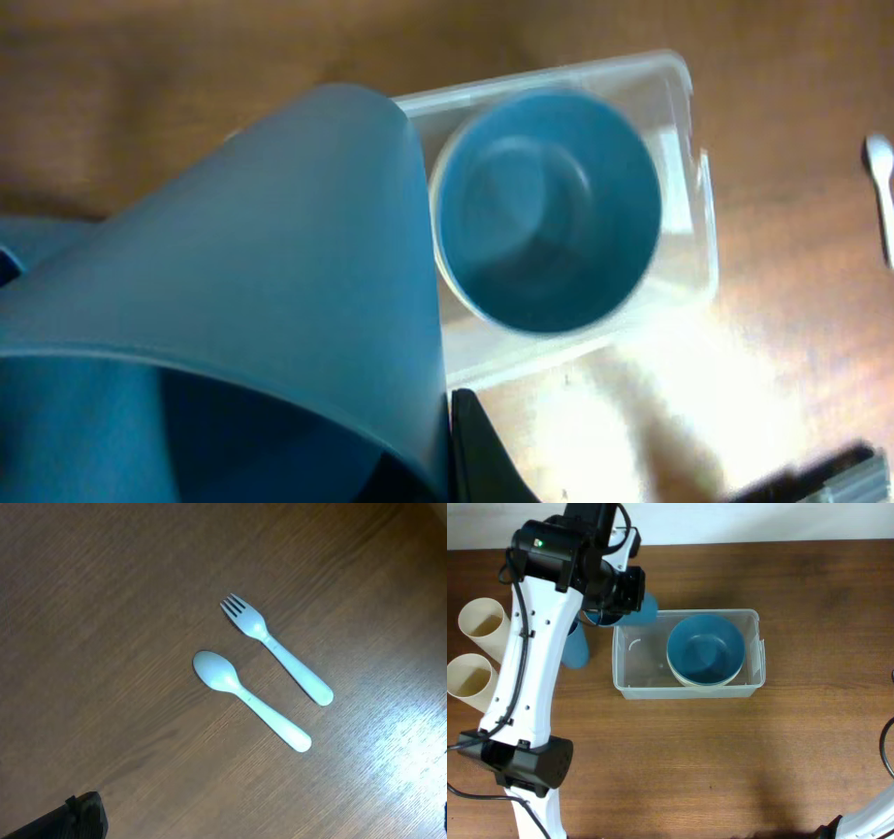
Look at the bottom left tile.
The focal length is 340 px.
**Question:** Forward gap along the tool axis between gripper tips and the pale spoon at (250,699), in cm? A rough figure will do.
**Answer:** 26

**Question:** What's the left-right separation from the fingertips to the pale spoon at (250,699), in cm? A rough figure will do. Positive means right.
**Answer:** -2

